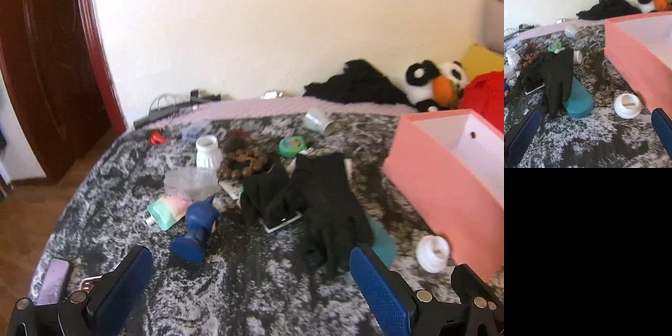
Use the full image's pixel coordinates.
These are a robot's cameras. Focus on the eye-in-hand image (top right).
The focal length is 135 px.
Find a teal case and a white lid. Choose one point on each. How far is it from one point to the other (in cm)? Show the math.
Teal case: at (579, 98), depth ≈ 30.4 cm
White lid: at (627, 102), depth ≈ 30.2 cm
Offset in the image plane ≈ 11.2 cm
Depth offset = 30.4 - 30.2 = 0.2 cm
Total distance = √(offset in the image plane² + depth offset²) = √(11.2² + 0.2²) = 11.2 cm
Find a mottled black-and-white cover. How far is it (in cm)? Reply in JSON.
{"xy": [594, 150], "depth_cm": 24.0}
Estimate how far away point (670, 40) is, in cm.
51.7
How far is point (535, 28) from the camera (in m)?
0.77
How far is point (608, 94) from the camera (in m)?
0.35
